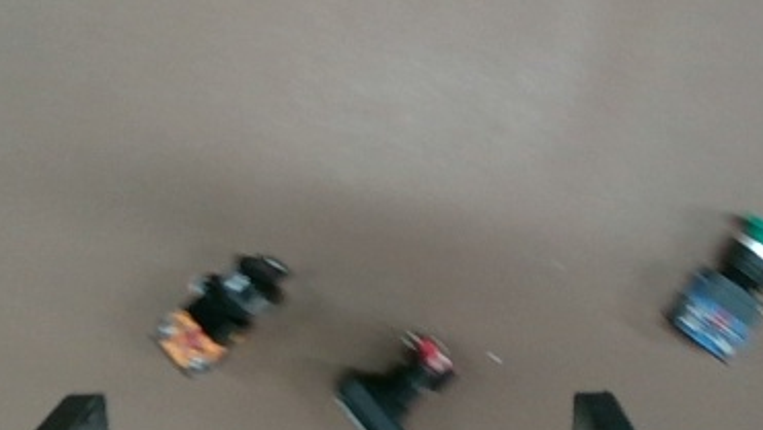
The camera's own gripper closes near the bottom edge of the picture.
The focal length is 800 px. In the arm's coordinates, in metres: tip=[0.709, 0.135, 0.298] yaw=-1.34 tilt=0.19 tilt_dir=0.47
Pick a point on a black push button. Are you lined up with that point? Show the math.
Black push button: at (400, 391)
Spot straight below the gripper: (393, 264)
Offset right in the image ~ 0.004 m
Offset up in the image ~ -0.070 m
Image right, in the arm's axes = (cos(yaw), sin(yaw)) = (cos(-1.34), sin(-1.34)) = (0.229, -0.973)
Image up, in the arm's axes = (-sin(yaw), cos(yaw)) = (0.973, 0.229)
Move = offset right * image right + offset up * image up = 0.004 * (0.229, -0.973) + (-0.070) * (0.973, 0.229) = (-0.067, -0.020) m
Goal = tip + move = (0.709, 0.135) + (-0.067, -0.020) = (0.642, 0.115) m
Length of the move = sqrt((-0.067)**2 + (-0.020)**2) = 0.070 m
Lined up (within 0.02 m)? 0.070 >= 0.02, so no
